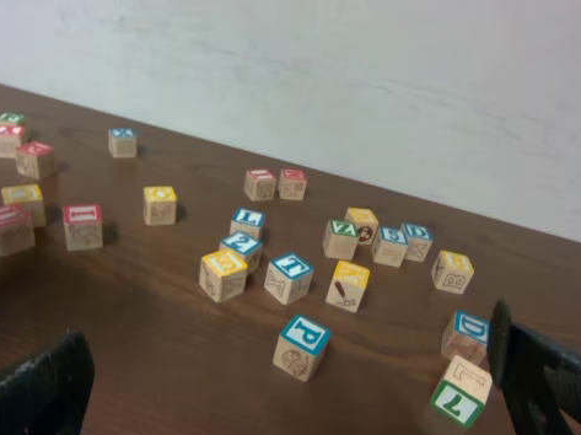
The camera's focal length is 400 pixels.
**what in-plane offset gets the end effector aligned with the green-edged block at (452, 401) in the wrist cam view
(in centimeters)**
right: 11.9 cm and down: 16.6 cm

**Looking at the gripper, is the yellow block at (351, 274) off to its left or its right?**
right

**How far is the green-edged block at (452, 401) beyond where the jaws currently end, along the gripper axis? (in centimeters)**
about 13.4 cm

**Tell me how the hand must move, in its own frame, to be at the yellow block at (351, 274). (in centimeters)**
right: 5.8 cm, down: 12.4 cm and forward: 23.7 cm

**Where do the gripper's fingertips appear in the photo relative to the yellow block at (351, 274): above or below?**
below

